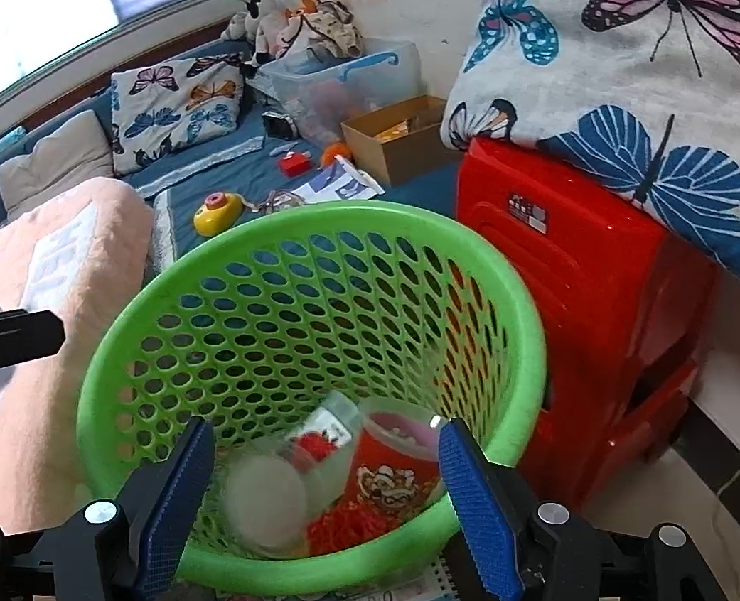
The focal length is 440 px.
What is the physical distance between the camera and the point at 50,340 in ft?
0.467

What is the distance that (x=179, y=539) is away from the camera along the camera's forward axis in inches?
3.03

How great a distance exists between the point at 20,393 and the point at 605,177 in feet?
1.654

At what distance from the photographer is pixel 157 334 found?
290 millimetres

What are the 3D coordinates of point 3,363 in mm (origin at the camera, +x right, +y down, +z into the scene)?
(-136, 23, 120)

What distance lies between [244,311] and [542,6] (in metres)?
0.456

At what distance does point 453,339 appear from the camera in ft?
1.061

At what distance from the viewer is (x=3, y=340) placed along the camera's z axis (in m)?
0.121

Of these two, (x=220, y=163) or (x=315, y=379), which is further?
(x=220, y=163)

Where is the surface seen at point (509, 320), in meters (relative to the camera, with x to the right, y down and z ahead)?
(0.073, 0.010, 0.220)

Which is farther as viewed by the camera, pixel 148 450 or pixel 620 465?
pixel 620 465

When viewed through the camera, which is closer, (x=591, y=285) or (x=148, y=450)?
(x=148, y=450)

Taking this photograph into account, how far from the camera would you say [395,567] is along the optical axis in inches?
5.37

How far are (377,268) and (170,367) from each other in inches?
6.90

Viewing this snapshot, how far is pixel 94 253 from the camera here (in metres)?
0.375

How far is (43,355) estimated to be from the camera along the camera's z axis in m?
0.139

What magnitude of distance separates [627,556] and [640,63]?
40.9 centimetres

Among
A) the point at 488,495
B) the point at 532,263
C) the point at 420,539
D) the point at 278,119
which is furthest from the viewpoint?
the point at 278,119

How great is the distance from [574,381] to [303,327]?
30.8 cm

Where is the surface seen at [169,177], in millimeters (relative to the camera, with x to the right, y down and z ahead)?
(-678, -428, 1351)

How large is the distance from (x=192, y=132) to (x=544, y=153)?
1520 mm

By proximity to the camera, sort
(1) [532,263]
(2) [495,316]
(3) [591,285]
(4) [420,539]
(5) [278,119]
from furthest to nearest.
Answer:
(5) [278,119], (1) [532,263], (3) [591,285], (2) [495,316], (4) [420,539]

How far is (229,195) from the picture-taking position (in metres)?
0.988
